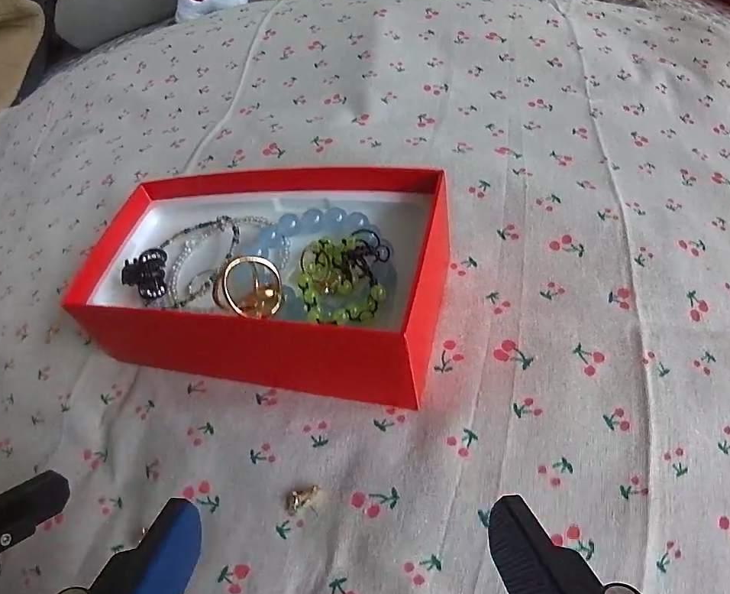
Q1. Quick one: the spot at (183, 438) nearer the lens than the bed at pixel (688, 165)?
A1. yes

